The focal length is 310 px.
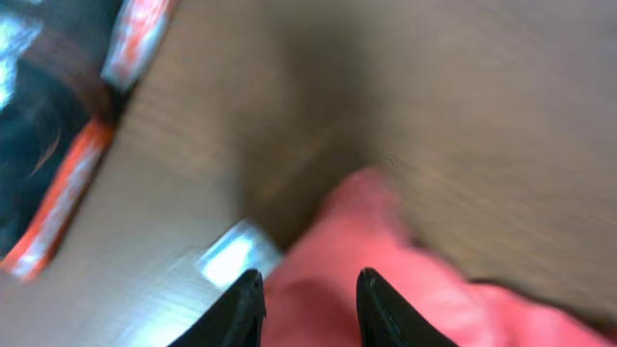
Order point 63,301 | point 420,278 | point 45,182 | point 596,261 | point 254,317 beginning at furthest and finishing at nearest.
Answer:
point 596,261, point 420,278, point 63,301, point 45,182, point 254,317

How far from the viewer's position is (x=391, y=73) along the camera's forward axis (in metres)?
0.225

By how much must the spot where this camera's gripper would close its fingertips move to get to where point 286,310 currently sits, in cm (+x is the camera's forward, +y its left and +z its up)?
(8.7, 1.4, -4.6)

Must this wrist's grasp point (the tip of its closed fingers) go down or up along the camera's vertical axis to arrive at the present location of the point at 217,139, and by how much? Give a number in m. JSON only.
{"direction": "up", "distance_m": 0.055}

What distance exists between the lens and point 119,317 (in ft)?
0.571

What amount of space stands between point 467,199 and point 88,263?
0.247 m

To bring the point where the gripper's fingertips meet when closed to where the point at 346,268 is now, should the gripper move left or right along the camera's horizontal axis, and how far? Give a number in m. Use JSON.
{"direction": "right", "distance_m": 0.023}

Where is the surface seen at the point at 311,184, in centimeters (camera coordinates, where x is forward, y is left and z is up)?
(20.5, 0.0, -0.7)

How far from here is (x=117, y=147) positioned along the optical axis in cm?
18.2

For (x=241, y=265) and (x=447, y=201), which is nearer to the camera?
(x=241, y=265)

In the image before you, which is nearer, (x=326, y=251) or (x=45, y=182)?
(x=45, y=182)

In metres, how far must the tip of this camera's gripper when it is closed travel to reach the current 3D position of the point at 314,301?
0.100

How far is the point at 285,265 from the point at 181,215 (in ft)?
0.228

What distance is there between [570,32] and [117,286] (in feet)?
1.278

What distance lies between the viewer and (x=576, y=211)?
0.811 ft

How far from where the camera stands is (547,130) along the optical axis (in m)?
0.249

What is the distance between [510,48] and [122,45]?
27.6 cm

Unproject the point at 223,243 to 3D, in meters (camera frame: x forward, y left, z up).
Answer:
(0.189, 0.054, -0.042)

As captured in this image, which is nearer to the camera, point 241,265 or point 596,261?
point 241,265

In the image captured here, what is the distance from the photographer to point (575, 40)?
26.5 centimetres

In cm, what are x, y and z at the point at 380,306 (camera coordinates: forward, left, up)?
(7.1, -1.6, -3.0)

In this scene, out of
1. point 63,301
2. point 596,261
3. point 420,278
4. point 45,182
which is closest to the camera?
point 45,182

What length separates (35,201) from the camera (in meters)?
0.144

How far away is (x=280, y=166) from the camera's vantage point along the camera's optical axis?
0.661 ft

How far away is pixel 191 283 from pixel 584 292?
0.290m

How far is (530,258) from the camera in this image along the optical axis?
0.234m

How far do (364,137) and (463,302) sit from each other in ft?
0.429
